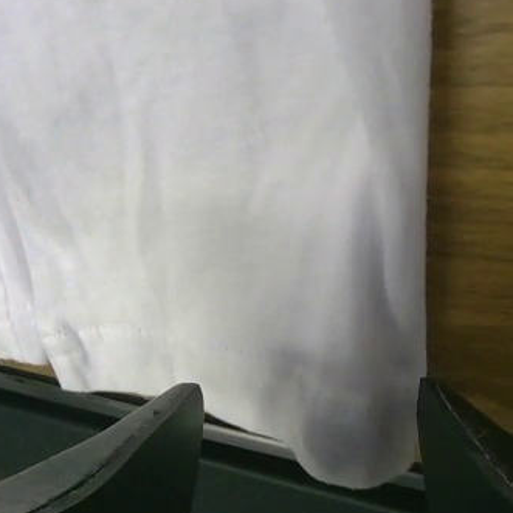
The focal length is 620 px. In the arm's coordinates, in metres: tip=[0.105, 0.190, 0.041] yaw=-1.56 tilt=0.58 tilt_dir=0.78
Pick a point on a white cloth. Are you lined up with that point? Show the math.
White cloth: pixel (129, 165)
Where the gripper would land: (321, 381)
Offset right in the picture: about -0.055 m
Offset up in the picture: about 0.050 m
Picture right, in the arm's axes = (cos(yaw), sin(yaw)) = (cos(-1.56), sin(-1.56)) = (0.011, -1.000)
Picture up, in the arm's axes = (-sin(yaw), cos(yaw)) = (1.000, 0.011)
Move = offset right * picture right + offset up * picture up = -0.055 * (0.011, -1.000) + 0.050 * (1.000, 0.011) = (0.049, 0.056) m
Target = tip + move = (0.105, 0.190) + (0.049, 0.056) = (0.154, 0.246) m
Distance to move = sqrt(0.049^2 + 0.056^2) = 0.074 m
Lined up (within 0.02 m)? 0.074 >= 0.02, so no
